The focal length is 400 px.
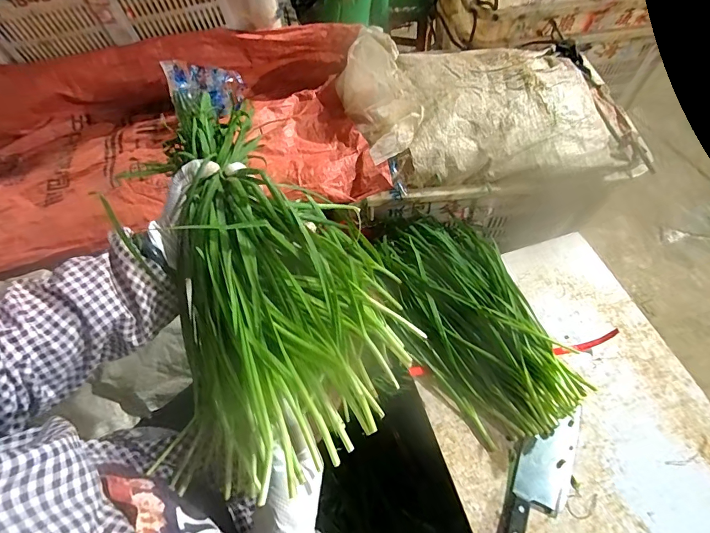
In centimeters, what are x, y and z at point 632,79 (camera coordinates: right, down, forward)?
(84.9, -57.3, 120.9)

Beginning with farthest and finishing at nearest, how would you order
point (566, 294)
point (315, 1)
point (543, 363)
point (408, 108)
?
point (315, 1) → point (408, 108) → point (566, 294) → point (543, 363)

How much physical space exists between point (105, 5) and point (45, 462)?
82.4 centimetres

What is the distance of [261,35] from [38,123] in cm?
49.5

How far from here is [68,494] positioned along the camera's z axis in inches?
9.68

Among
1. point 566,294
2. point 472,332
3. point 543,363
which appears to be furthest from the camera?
point 566,294

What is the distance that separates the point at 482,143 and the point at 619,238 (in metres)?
0.642

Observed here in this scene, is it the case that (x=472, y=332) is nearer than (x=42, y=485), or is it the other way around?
(x=42, y=485)

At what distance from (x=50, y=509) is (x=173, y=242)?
0.269m

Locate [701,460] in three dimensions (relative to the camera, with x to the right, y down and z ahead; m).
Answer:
(0.479, 0.268, 0.546)

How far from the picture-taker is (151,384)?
623mm

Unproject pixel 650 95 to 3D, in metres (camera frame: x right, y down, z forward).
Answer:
(0.992, -0.573, 1.328)

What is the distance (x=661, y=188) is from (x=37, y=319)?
153.4 centimetres

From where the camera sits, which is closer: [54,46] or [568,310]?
[568,310]

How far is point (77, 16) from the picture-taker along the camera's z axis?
0.737 m

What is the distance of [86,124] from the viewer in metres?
0.842

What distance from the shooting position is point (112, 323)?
393 millimetres

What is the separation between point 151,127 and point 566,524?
0.970 metres

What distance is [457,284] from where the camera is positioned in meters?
0.669

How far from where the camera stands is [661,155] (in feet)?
4.259

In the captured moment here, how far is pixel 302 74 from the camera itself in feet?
3.054

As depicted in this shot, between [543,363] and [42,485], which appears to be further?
[543,363]

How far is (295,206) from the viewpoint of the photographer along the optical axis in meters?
0.467
